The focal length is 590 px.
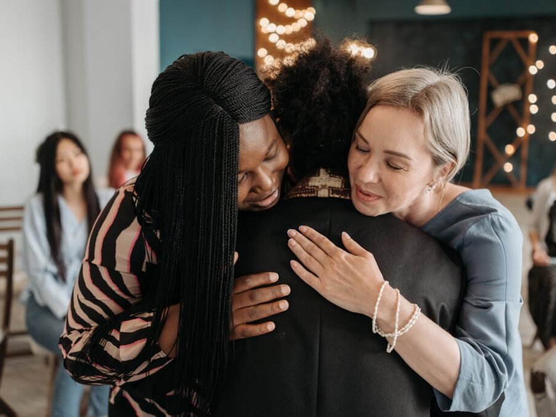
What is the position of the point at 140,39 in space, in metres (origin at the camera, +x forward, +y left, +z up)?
(4.74, 1.11, 1.36)

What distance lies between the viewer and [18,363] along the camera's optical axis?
3.70 m

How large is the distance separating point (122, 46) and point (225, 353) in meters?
4.20

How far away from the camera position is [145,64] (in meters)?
4.81

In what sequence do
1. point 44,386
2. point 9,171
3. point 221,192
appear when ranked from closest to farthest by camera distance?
point 221,192 → point 44,386 → point 9,171

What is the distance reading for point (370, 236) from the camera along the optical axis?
1000mm

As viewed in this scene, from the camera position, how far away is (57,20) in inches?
198

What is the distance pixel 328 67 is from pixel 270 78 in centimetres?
12

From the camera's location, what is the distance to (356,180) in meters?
1.05

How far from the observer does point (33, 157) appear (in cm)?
490

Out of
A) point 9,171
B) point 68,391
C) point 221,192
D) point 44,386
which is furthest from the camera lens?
point 9,171

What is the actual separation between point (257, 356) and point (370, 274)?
235 millimetres

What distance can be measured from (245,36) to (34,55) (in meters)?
2.36

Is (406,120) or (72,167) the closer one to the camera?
(406,120)

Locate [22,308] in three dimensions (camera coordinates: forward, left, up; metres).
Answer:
(4.63, 2.00, -0.79)

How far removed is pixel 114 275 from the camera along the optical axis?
1170 mm

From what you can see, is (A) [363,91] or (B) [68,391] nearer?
(A) [363,91]

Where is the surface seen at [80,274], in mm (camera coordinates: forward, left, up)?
(1194, 399, -133)

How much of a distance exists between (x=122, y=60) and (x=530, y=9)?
637cm

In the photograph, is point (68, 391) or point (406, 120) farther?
point (68, 391)

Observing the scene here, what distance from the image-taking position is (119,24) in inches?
186

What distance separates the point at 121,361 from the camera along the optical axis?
112cm

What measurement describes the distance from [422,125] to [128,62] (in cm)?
410
